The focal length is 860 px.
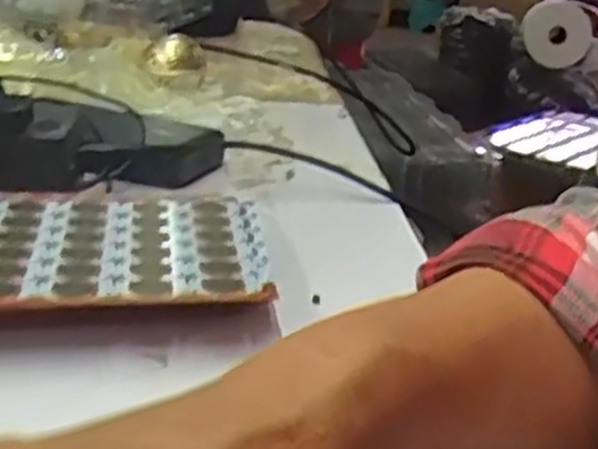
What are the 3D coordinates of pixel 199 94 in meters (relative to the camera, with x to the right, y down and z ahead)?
(-0.086, -0.113, 0.741)

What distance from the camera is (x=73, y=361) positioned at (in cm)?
35.6

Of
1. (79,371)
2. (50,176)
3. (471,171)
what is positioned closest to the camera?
(79,371)

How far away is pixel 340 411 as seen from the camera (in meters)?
0.203

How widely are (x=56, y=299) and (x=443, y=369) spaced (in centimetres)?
17.8

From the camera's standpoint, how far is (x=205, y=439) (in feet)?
0.585

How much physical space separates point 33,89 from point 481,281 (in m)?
0.432

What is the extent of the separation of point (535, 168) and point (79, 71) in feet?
4.979

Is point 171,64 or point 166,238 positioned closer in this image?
point 166,238

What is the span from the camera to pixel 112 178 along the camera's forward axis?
540 millimetres

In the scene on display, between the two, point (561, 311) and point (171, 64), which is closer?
point (561, 311)

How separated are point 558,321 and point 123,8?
60.4cm

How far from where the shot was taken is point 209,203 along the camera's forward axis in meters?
0.453

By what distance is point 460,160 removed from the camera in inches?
48.78

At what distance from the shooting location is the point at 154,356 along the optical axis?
35.9cm

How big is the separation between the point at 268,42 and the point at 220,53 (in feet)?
0.570

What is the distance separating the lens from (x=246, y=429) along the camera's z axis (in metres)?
0.184

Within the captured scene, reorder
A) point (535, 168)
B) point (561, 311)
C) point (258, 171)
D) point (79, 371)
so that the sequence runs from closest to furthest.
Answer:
point (561, 311) < point (79, 371) < point (258, 171) < point (535, 168)

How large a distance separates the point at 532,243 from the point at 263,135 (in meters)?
0.397

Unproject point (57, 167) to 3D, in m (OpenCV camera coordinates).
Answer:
(-0.137, -0.033, 0.490)

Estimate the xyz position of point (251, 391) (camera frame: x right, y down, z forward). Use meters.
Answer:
(-0.011, 0.038, 0.200)

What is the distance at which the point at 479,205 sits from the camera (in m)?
1.274

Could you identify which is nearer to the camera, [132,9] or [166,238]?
[166,238]
